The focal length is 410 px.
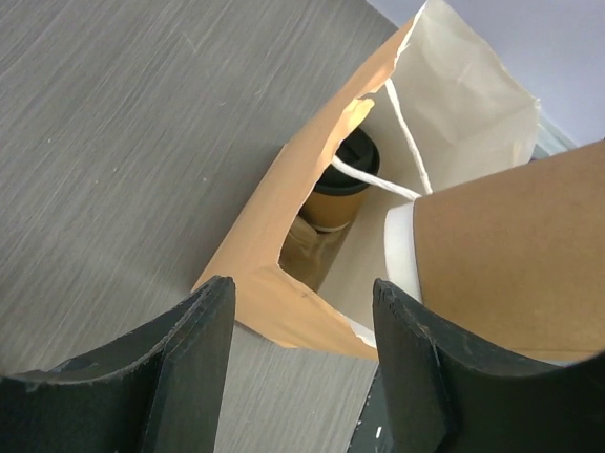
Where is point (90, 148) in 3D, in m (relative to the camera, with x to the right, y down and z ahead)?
(-0.214, -0.079, 0.421)

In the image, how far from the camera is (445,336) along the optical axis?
0.290ft

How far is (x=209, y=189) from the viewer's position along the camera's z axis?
461 millimetres

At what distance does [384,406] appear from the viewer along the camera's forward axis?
19.45 inches

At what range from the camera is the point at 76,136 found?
1.370 feet

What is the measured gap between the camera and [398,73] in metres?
0.337

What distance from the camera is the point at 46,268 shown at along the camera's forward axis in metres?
0.385

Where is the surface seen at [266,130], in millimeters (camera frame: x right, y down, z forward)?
(-44, -116, 504)

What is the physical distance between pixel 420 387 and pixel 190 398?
0.168 ft

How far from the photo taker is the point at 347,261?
42.7 centimetres

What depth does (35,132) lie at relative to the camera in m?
0.403

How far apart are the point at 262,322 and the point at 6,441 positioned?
1.025ft

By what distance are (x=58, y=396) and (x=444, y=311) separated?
126 mm

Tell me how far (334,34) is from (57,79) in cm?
35.1

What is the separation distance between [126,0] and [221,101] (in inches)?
5.83

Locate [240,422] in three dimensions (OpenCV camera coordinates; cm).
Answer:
(-6.5, 20.4, 42.6)

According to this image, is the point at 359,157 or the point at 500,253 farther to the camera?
the point at 359,157

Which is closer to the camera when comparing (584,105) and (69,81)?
(69,81)

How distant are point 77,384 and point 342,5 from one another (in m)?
0.643

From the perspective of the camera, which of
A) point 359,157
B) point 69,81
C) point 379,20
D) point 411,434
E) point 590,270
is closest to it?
point 411,434

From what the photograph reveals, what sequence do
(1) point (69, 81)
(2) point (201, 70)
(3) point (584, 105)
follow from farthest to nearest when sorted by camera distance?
(3) point (584, 105) → (2) point (201, 70) → (1) point (69, 81)

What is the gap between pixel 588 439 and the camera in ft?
0.131
